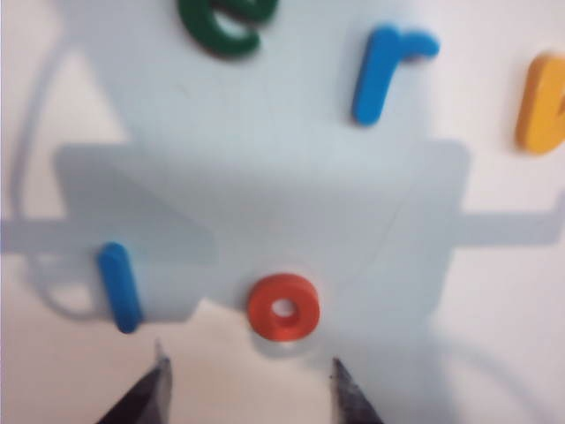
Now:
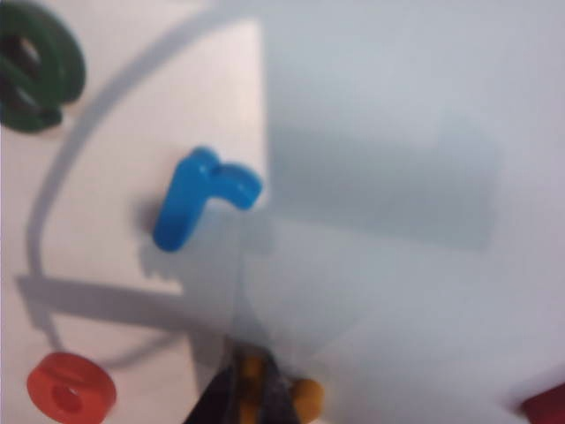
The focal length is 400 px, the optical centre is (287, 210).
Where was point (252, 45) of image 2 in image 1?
out of view
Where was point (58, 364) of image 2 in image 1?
[270, 283]
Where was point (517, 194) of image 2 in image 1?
out of view
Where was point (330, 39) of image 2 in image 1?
out of view
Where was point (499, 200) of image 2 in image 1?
out of view
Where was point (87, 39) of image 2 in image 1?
out of view
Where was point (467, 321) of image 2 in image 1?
out of view
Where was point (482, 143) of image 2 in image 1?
out of view
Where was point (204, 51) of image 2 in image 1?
out of view
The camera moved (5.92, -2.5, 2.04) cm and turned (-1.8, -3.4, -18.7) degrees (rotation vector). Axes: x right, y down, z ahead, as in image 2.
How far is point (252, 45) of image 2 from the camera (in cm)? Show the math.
Same point in image 1: out of view, so can't triangulate
Estimated depth ~ 6.8 cm
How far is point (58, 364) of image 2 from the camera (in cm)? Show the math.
Same point in image 1: (270, 283)
Lens distortion: small
Without the rotation = (270, 283) rotated by (1.8, 3.4, 18.7) degrees = (273, 265)
Disparity in x = 273 - 58 = 215 px
Pixels from centre = 273 - 287 = -14 px
Depth = (focal length * move right - pixels from centre * move ahead) / disparity = (400 * 5.92 - (-14) * 2.04) / 215 = (2368 - (-28.56)) / 215 = 2396.56 / 215 = 11.1 cm
